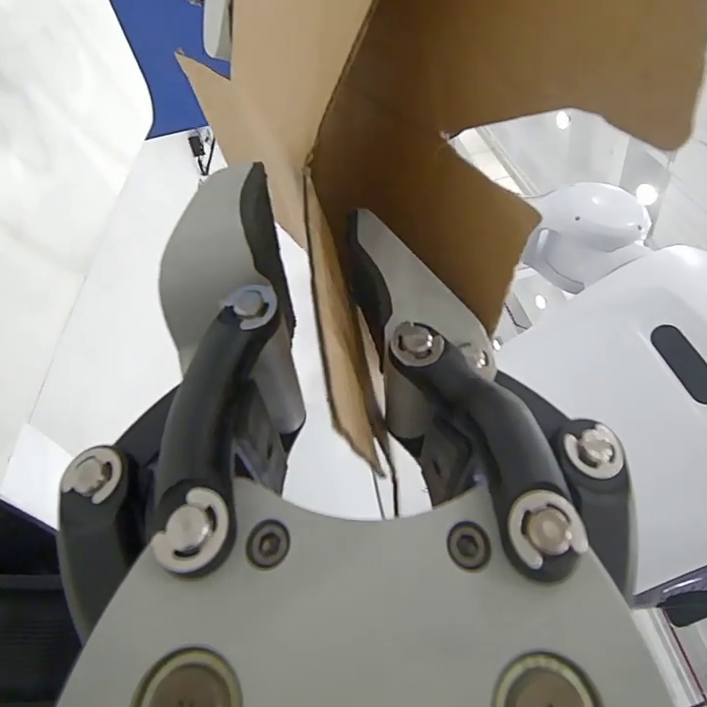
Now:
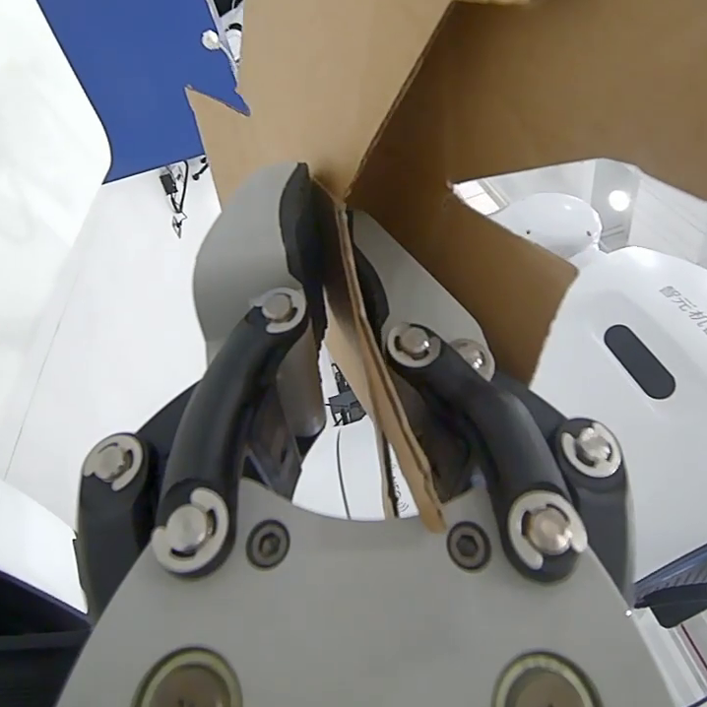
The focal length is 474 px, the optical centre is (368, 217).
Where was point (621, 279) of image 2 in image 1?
[672, 277]
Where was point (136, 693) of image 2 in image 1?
on the gripper
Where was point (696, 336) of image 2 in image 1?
out of view
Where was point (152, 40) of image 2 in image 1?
out of view
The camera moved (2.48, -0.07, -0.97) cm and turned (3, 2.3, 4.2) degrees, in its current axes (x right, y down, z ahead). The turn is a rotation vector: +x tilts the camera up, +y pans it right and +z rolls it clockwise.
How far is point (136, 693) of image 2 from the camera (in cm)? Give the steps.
Match in image 1: it moves with the camera, so can't triangulate
Depth ≈ 4.5 cm
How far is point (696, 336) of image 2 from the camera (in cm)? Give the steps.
Match in image 1: out of view, so can't triangulate
Depth ≈ 35.6 cm
